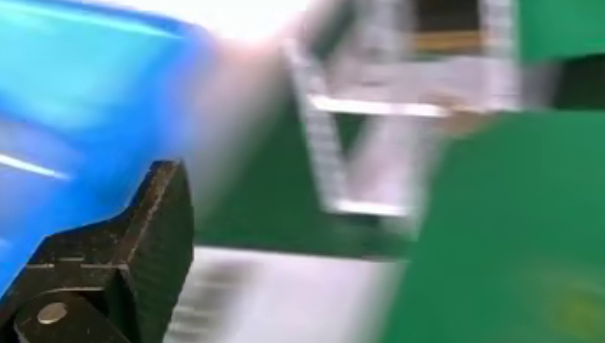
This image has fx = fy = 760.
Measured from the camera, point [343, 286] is 822 millimetres away.
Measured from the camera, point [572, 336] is 570 millimetres away.
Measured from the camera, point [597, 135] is 762 millimetres away.
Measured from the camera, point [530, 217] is 683 millimetres away.
